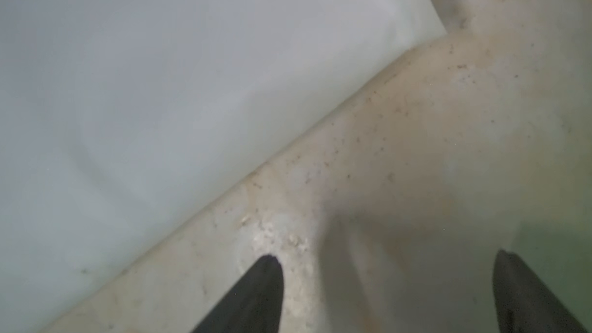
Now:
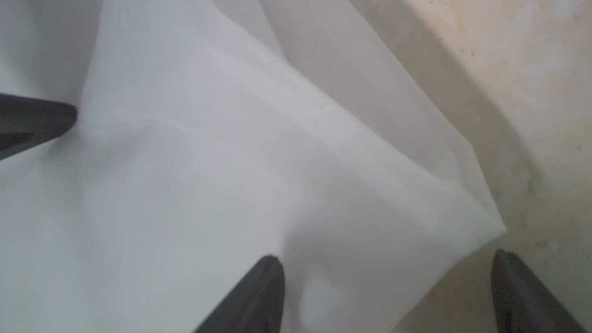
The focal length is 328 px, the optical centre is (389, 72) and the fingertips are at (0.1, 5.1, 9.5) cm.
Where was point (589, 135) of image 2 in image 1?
out of view
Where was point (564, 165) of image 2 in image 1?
[490, 11]
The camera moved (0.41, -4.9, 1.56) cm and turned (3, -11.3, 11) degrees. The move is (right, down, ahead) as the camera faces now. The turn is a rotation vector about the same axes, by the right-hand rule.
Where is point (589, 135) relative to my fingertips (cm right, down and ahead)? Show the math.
Match in image 1: out of view, so can't triangulate
Depth ≈ 9.6 cm
Right of the camera = (x − centre x) × depth / focal length = (589 − 389) × 9.6 / 328 = 5.9 cm
Down from the camera = (y − centre y) × depth / focal length = (135 − 72) × 9.6 / 328 = 1.8 cm
Offset = (right, down, depth) − fingertips = (5.9, 1.8, 9.6) − (0.1, 5.1, 9.5) = (5.8, -3.3, 0.1) cm
Would closing now pinch that exact spot? no
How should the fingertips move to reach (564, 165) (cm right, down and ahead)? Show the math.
Match in image 1: (490, 11)
Lens distortion: small
Corrected for the turn = (490, 11) rotated by (-3, 11.3, -11) degrees = (551, -2)
Shift in y = -2 − 165 = -167 px
Pixels from centre = -2 − 72 = -74 px
Depth = (focal length × move down − pixels from centre × move ahead) / shift = (328 × (-4.9) − (-74) × 1.56) / (-167) = (-1607.2 − (-115.44)) / (-167) = -1491.76 / (-167) = 8.9 cm
Right of the camera = (x − centre x) × depth / focal length = (564 − 389) × 8.9 / 328 = 4.7 cm
Down from the camera = (y − centre y) × depth / focal length = (165 − 72) × 8.9 / 328 = 2.5 cm
Offset = (right, down, depth) − fingertips = (4.7, 2.5, 8.9) − (0.1, 5.1, 9.5) = (4.6, -2.6, -0.6) cm
Would closing now pinch that exact spot? no
